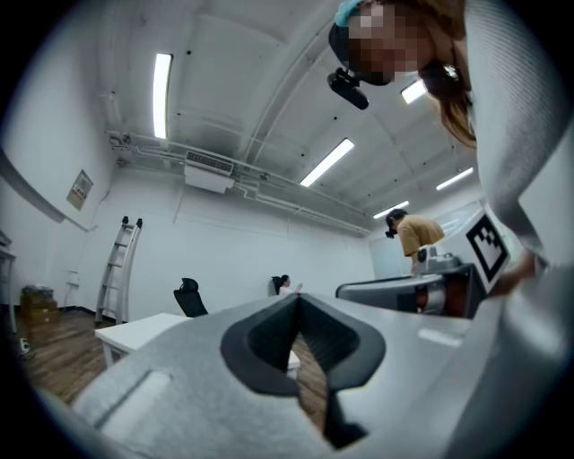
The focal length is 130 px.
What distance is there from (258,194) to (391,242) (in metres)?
4.553

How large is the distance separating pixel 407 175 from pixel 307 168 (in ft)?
9.935

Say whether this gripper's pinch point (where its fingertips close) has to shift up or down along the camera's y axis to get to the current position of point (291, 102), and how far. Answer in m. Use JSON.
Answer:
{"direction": "up", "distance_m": 2.000}

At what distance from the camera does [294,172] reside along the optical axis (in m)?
3.137

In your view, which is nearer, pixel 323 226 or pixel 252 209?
pixel 252 209

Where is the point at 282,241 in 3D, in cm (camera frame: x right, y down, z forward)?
(-23.3, 34.2, 312.5)

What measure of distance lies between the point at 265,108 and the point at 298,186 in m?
1.945

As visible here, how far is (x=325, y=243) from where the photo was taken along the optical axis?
386.3 cm

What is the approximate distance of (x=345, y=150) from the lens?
1761 mm

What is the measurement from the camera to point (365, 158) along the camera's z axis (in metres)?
2.742

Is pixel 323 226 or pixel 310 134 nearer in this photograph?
pixel 310 134

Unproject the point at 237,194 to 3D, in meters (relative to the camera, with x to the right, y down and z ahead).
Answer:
(-1.270, -0.733, 2.897)

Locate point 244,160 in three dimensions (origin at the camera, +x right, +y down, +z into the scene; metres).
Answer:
(-0.923, -1.260, 2.330)

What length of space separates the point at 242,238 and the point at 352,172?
122.15 inches

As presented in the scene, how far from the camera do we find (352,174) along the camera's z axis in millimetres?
3245

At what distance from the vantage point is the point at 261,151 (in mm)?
2503

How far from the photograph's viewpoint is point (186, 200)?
2.213 m

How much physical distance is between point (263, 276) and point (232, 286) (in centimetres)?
62.4

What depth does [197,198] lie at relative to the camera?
2363mm

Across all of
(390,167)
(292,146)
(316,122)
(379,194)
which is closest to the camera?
(316,122)

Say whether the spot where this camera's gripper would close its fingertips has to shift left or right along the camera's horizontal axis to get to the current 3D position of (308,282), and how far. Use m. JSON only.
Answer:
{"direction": "right", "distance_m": 0.351}

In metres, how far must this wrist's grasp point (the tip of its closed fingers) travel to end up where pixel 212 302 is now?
2.586

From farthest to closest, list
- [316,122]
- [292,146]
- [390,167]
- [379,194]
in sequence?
[379,194] → [390,167] → [292,146] → [316,122]

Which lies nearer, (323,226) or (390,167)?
(390,167)

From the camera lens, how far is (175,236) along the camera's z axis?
1925 mm

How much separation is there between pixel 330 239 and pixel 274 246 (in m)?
1.899

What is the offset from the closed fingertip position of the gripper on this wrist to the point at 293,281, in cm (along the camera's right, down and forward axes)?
(0.9, 115.7, 277.6)
